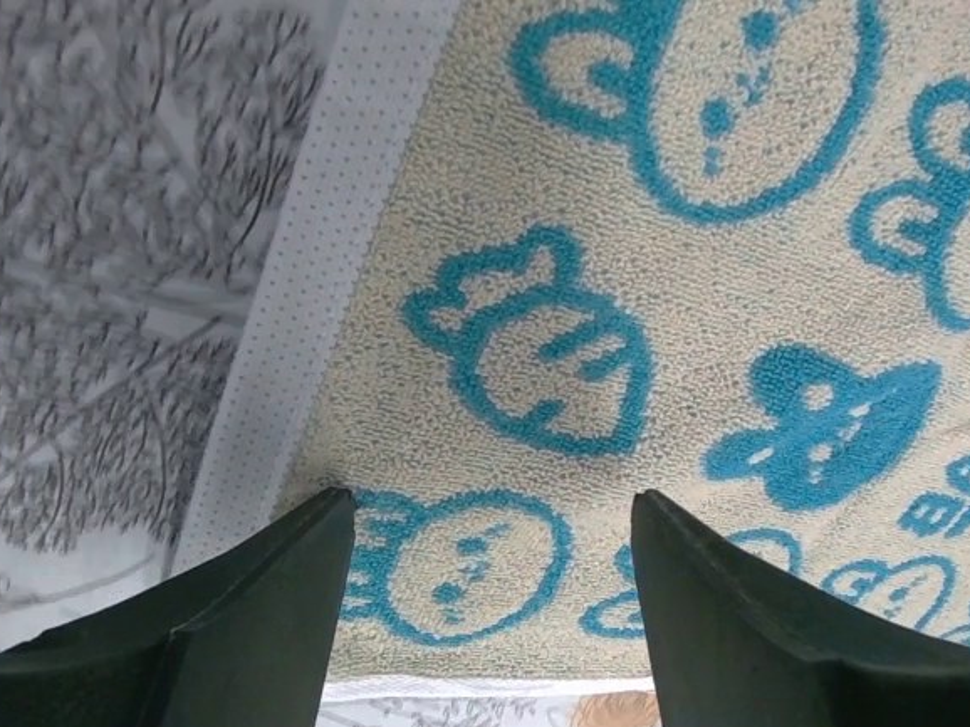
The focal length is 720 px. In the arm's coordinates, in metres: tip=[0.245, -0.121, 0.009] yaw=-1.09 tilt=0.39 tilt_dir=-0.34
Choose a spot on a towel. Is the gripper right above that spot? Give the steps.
Towel: pixel (757, 256)
Going straight down, the gripper lands at: (478, 479)
Error right in the picture ≈ 0.058 m
Error up in the picture ≈ 0.045 m
Picture right, in the arm's axes = (cos(yaw), sin(yaw)) = (cos(-1.09), sin(-1.09)) = (0.462, -0.887)
Picture up, in the arm's axes = (-sin(yaw), cos(yaw)) = (0.887, 0.462)
Move = error right × picture right + error up × picture up = 0.058 × (0.462, -0.887) + 0.045 × (0.887, 0.462) = (0.067, -0.031) m
New position = tip + move = (0.245, -0.121) + (0.067, -0.031) = (0.312, -0.152) m
Length of the move = √(0.067² + (-0.031)²) = 0.074 m
Lined up (within 0.02 m)? 0.074 ≥ 0.02, so no
